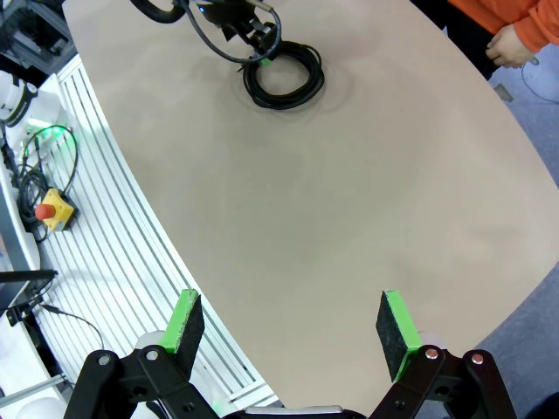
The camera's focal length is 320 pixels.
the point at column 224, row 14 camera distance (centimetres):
34.9
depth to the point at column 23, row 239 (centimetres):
62.4
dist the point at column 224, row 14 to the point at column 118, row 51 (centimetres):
32.5
